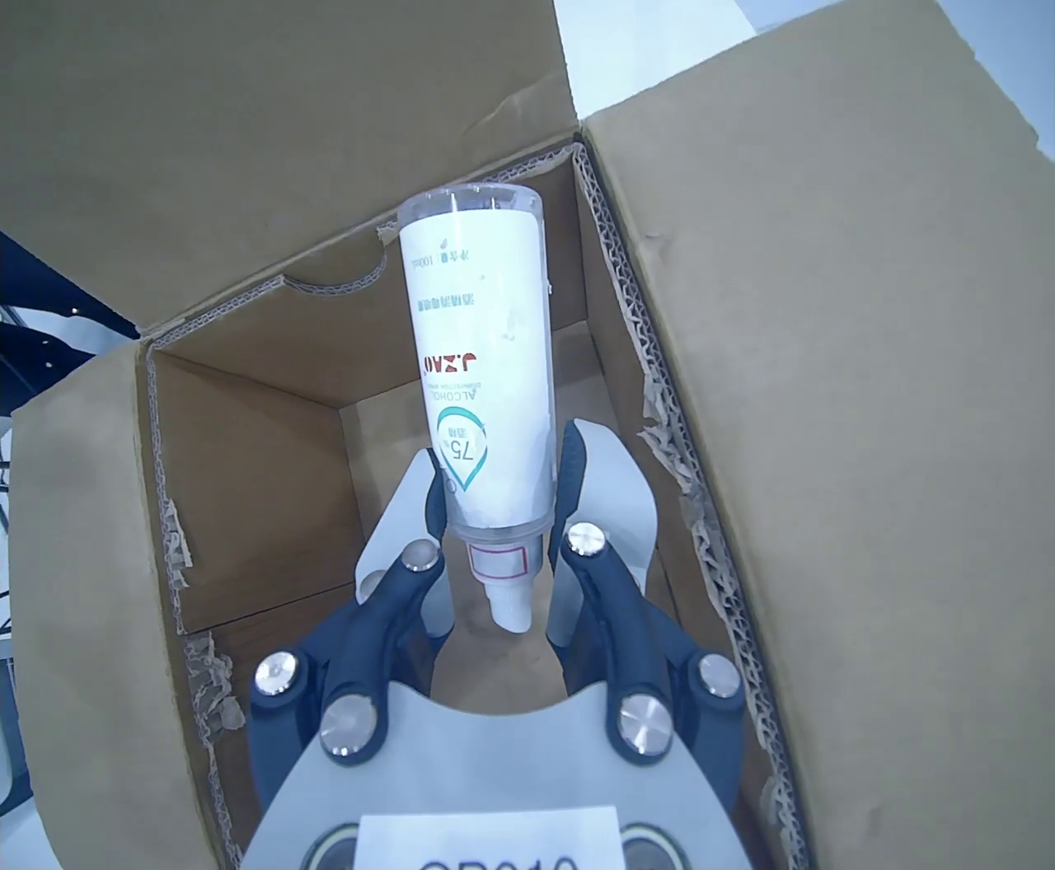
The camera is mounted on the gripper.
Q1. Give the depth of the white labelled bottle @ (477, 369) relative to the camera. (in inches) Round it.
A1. 4 inches

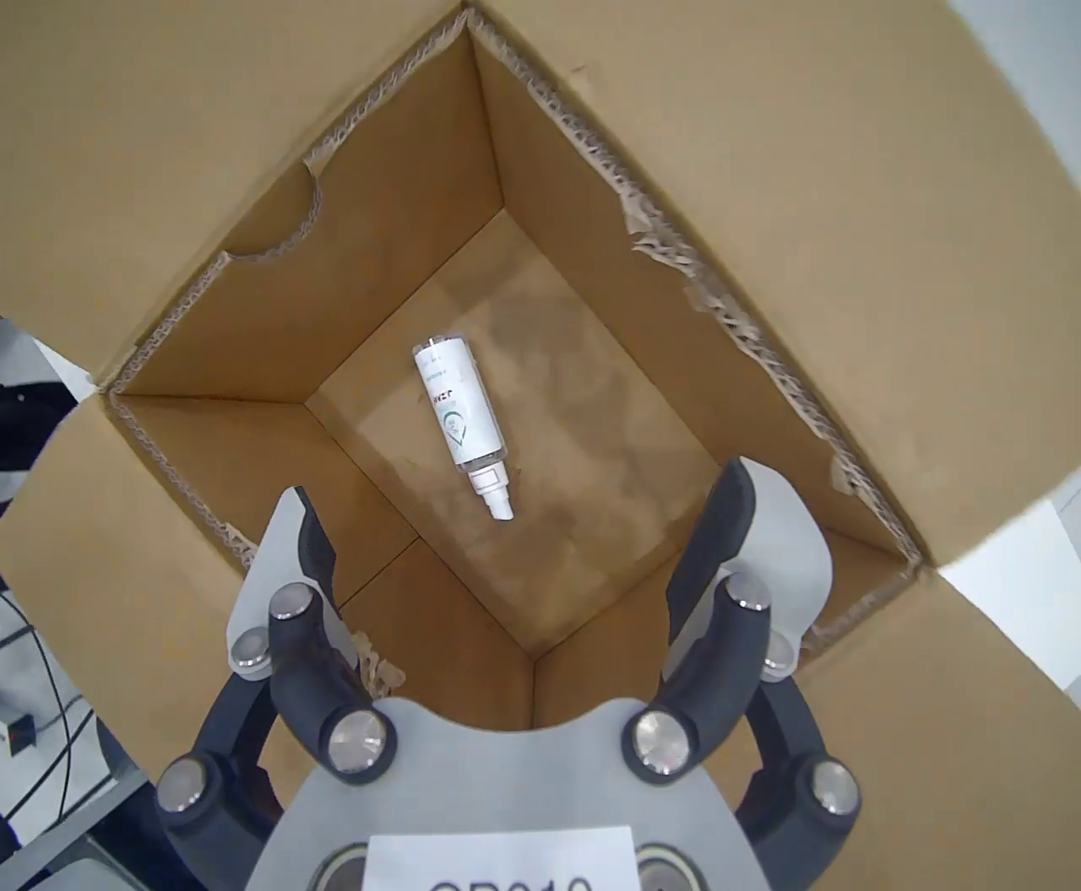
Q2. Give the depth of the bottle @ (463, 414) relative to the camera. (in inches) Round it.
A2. 11 inches

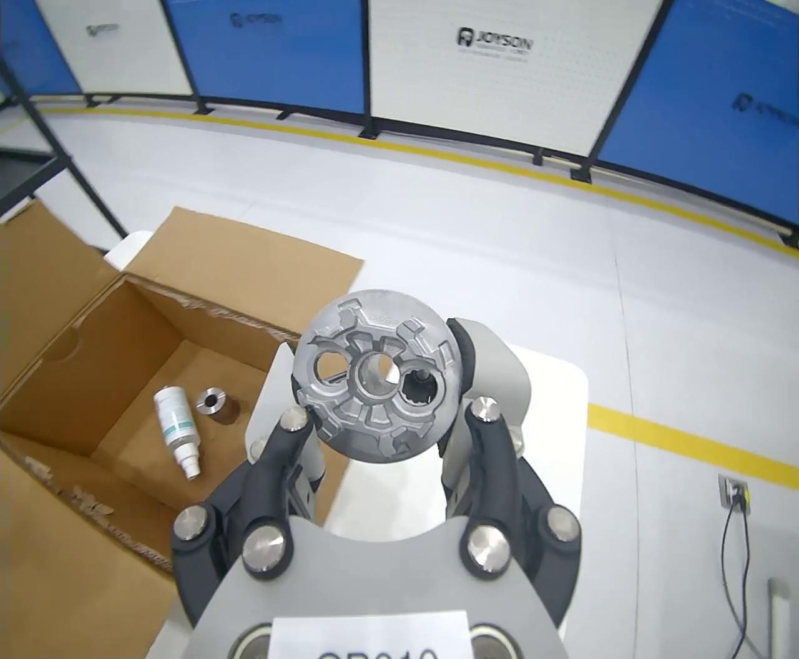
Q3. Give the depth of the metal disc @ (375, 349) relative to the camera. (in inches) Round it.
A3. 4 inches

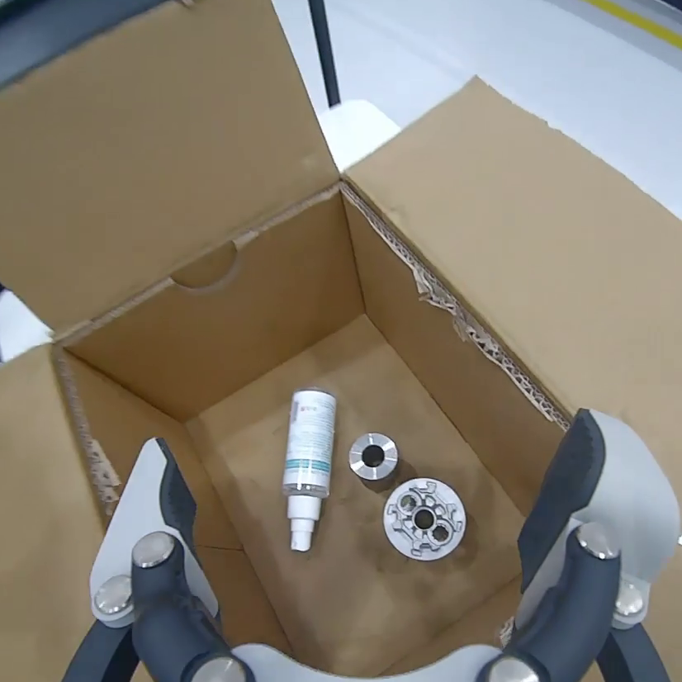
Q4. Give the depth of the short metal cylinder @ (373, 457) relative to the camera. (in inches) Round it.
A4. 13 inches

